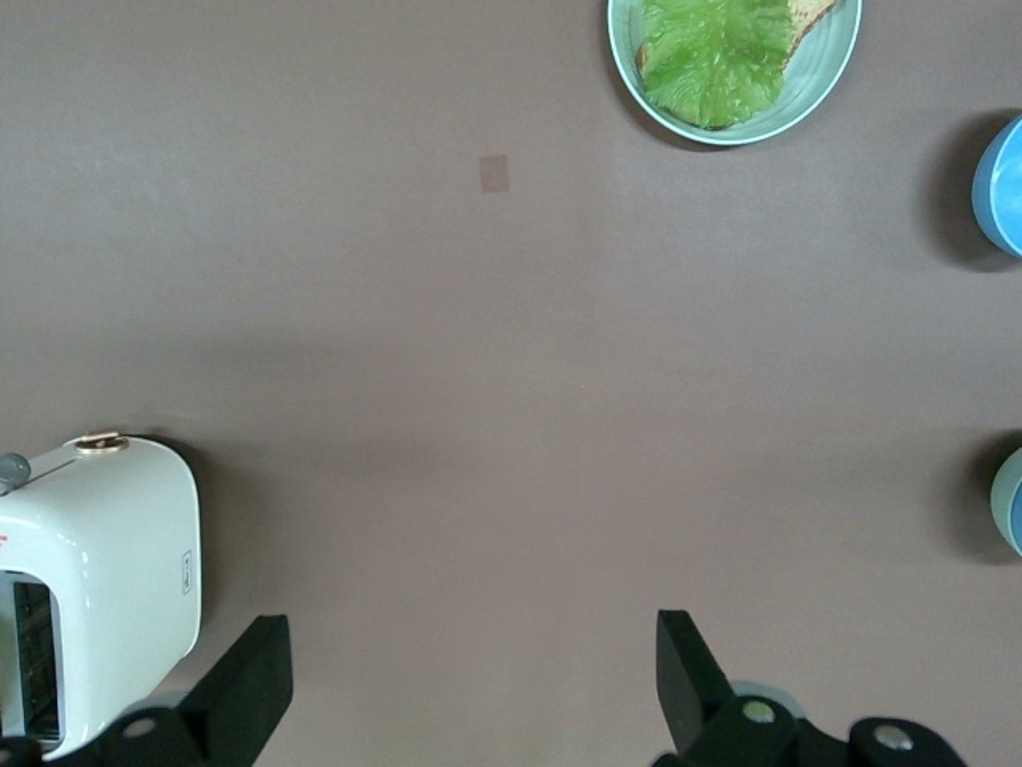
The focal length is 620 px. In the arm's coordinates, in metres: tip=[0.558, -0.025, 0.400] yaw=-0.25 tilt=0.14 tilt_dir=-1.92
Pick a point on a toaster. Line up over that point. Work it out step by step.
Toaster: at (101, 576)
Spot straight below the gripper: (510, 357)
Offset right in the picture: about -0.303 m
Offset up in the picture: about -0.133 m
Picture right, in the arm's axes = (cos(yaw), sin(yaw)) = (cos(-0.25), sin(-0.25)) = (0.969, -0.247)
Picture up, in the arm's axes = (-sin(yaw), cos(yaw)) = (0.247, 0.969)
Move = offset right * picture right + offset up * picture up = -0.303 * (0.969, -0.247) + (-0.133) * (0.247, 0.969) = (-0.326, -0.054) m
Goal = tip + move = (0.558, -0.025) + (-0.326, -0.054) = (0.232, -0.079) m
Length of the move = sqrt((-0.326)^2 + (-0.054)^2) = 0.330 m
Already lined up (within 0.02 m)? 0.330 >= 0.02, so no
